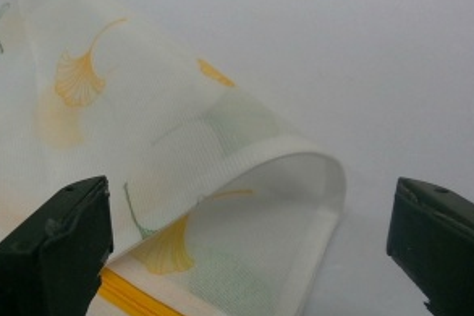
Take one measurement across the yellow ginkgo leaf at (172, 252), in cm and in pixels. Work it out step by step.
Real span ≈ 2.1 cm
Edge pixels: (158, 231), (183, 269)
Span in the image = √((183 - 158)² + (269 - 231)²) = 45 px
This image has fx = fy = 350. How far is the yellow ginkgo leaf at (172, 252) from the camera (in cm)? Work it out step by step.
Distance = focal length × real span / span in the image = 350 × 2.1 / 45 = 16.3 cm
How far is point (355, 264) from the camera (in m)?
0.146
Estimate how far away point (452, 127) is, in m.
0.185
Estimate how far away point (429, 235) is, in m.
0.076
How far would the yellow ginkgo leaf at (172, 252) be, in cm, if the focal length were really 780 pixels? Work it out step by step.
Distance = focal length × real span / span in the image = 780 × 2.1 / 45 = 36.4 cm
